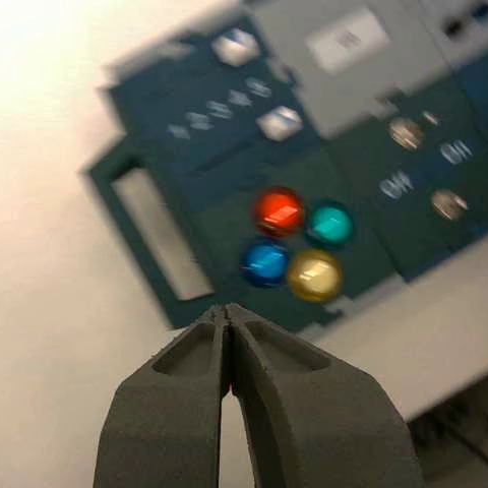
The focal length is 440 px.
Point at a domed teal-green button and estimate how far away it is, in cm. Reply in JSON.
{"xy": [329, 223], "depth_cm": 27.4}
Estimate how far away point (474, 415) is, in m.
0.496
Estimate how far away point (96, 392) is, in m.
0.362
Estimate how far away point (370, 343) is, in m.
0.368
